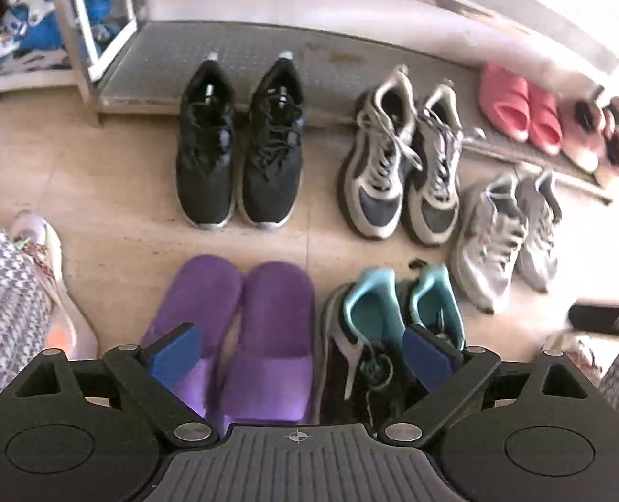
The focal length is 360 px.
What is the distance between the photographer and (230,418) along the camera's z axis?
0.351 meters

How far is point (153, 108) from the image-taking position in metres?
0.524

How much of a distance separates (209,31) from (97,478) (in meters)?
0.793

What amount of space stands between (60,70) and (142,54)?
17.1 centimetres

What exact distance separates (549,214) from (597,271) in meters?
0.255

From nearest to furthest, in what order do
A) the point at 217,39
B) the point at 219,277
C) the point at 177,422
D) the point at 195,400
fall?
the point at 177,422, the point at 195,400, the point at 219,277, the point at 217,39

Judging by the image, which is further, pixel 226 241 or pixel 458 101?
pixel 458 101

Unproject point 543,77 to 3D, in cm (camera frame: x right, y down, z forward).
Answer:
(62.6, -45.8, 71.7)

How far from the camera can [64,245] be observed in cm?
43.7

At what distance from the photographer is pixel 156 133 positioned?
550 mm

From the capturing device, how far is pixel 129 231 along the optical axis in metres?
0.467

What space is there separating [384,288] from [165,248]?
0.294 metres

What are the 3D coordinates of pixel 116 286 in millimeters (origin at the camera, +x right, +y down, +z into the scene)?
(-259, 49, 429)

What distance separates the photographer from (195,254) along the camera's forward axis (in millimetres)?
469

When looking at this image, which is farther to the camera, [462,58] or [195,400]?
[462,58]

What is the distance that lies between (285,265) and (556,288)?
502mm

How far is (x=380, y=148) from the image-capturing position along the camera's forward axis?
0.480 metres

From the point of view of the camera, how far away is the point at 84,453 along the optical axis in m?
0.048

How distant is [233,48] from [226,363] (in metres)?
0.572

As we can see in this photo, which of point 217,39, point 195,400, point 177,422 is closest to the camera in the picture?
point 177,422

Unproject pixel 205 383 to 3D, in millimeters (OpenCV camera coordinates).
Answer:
(-108, 139, 344)

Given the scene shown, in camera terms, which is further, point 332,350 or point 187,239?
point 187,239

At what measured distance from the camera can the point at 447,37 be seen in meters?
0.674
